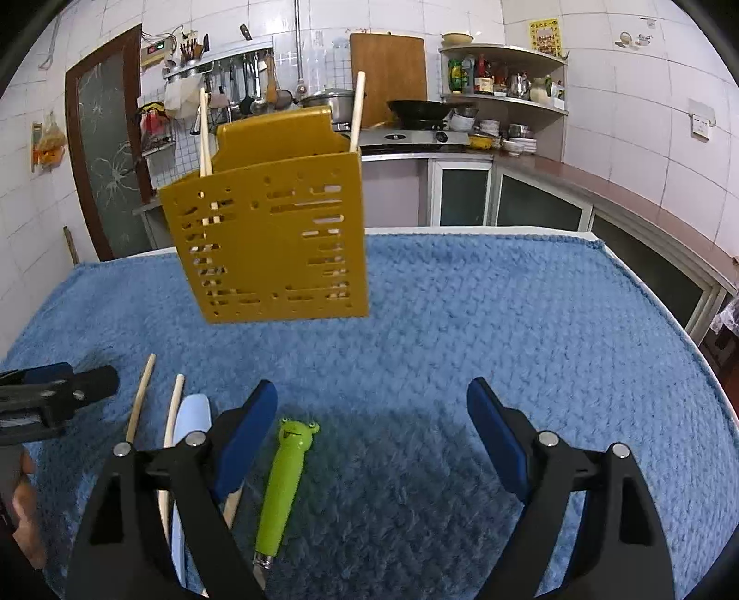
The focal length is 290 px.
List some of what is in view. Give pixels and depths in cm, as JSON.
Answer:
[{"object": "green frog-handled utensil", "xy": [284, 484], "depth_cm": 11.8}, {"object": "pale blue utensil", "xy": [194, 415], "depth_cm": 14.5}, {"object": "gold perforated utensil holder", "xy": [273, 240], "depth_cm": 19.1}]

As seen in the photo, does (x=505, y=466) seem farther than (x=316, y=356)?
No

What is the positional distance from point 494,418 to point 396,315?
0.154m

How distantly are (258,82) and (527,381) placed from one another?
1573 mm

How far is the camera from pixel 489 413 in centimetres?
8.8

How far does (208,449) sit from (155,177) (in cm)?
180.5

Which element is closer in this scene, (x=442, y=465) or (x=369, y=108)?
(x=442, y=465)

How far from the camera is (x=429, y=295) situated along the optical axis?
0.254m

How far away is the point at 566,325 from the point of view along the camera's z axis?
211 mm

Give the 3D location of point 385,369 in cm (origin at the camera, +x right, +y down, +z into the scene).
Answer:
(1.1, 4.5, 18.9)

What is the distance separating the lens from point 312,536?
4.02 inches

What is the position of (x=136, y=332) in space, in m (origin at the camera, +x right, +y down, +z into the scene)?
(-0.243, 0.030, 0.222)

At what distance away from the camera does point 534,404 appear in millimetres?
156

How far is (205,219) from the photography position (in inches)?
6.89

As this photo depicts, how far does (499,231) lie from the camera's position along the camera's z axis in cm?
37.8

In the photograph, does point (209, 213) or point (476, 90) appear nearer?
point (209, 213)

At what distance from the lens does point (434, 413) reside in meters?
0.160

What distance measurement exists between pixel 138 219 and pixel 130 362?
1.751 meters
